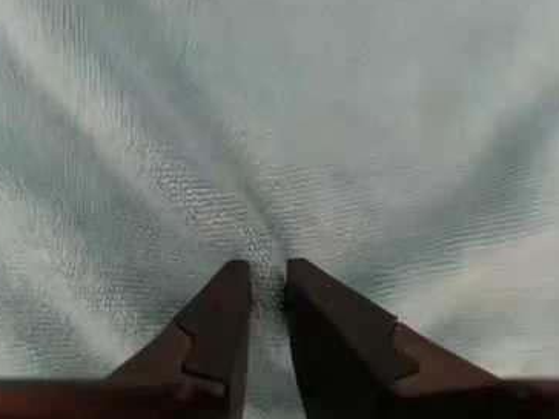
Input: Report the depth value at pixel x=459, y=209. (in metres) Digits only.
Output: 0.131
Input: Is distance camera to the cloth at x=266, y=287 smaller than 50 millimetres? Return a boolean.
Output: false
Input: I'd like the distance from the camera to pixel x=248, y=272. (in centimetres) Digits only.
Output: 9.8
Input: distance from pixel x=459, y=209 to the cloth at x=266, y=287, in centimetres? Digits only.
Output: 5.4
